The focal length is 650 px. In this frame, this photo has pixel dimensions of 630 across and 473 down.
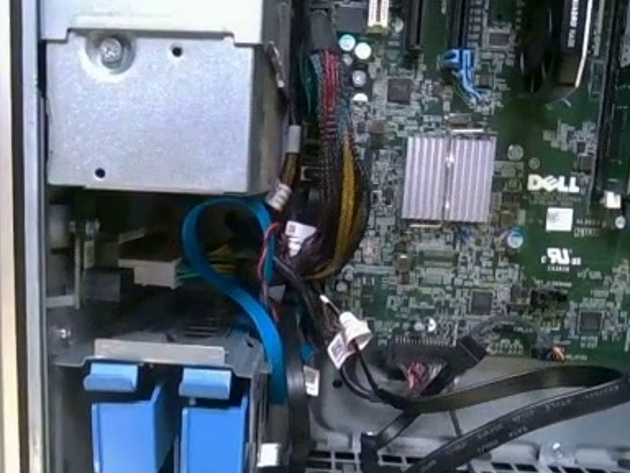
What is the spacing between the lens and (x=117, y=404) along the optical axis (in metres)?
0.211

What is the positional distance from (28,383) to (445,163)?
22.1 cm

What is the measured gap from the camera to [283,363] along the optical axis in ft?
0.824

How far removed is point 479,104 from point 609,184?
0.074m

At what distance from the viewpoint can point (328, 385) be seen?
360 millimetres

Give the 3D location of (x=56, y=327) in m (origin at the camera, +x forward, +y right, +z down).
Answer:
(0.212, -0.087, 0.031)

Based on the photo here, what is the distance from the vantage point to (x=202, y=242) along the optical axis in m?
0.281

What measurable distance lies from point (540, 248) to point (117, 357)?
0.750 feet

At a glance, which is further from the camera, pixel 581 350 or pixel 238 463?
pixel 581 350

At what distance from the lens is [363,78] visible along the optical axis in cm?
33.4

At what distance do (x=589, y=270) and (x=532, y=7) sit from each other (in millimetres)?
135

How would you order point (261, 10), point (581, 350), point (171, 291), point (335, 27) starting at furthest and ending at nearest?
1. point (581, 350)
2. point (335, 27)
3. point (171, 291)
4. point (261, 10)

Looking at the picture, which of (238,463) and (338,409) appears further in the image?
(338,409)

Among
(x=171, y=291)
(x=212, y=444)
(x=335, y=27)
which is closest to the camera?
(x=212, y=444)

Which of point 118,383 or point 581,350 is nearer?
point 118,383

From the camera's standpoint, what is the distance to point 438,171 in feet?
1.094

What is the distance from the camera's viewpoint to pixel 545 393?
0.362 meters

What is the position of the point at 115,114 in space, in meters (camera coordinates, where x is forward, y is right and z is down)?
(0.195, -0.060, -0.037)

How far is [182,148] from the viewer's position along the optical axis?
19.6cm

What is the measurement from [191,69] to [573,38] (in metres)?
0.156

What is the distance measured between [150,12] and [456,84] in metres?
0.187

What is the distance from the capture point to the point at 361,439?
34.5 cm

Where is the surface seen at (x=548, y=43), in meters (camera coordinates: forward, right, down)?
(0.277, 0.095, -0.078)
